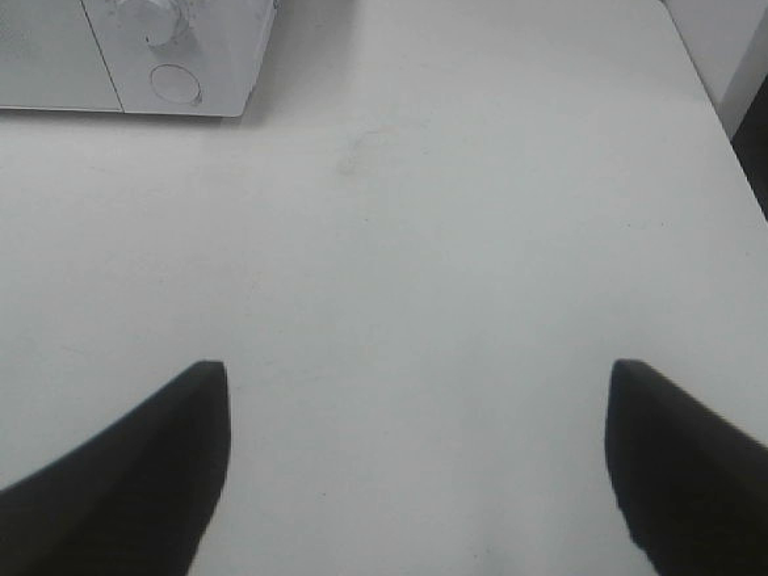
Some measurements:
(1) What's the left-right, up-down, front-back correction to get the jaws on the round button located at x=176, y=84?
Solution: 173mm to the left / 2mm up / 401mm forward
